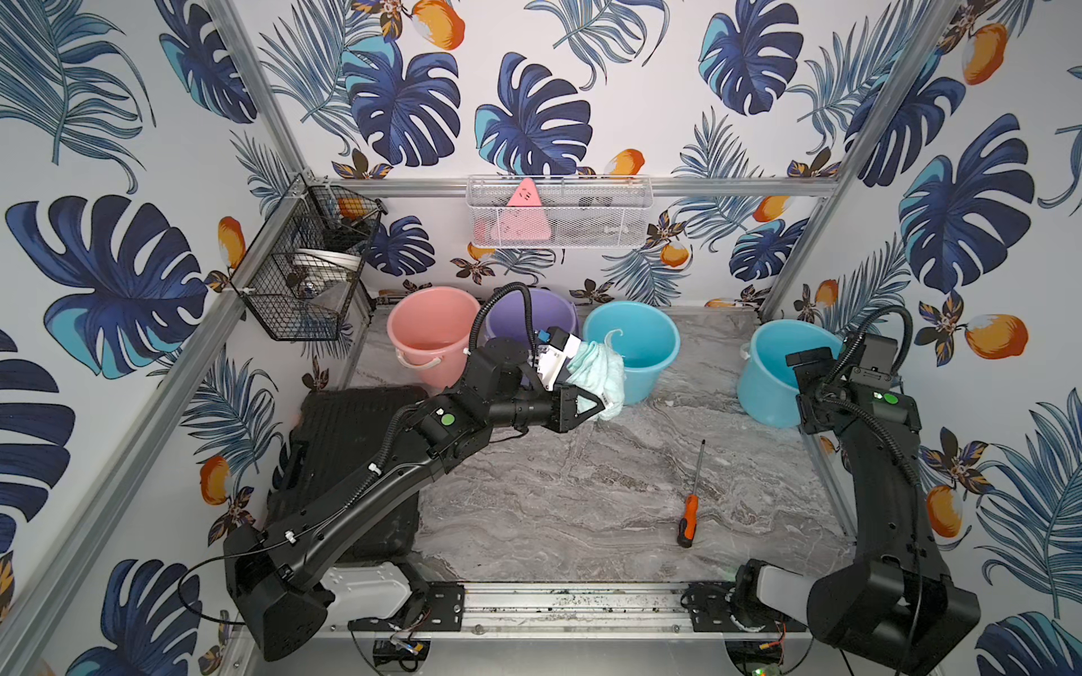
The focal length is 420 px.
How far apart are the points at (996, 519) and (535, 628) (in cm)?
73.3
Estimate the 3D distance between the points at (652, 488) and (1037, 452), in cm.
56.7
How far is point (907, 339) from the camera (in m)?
0.623
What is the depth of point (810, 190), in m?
0.960
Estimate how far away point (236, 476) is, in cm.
75.7
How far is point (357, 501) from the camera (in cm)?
43.5
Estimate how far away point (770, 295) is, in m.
1.208
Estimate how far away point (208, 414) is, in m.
0.686
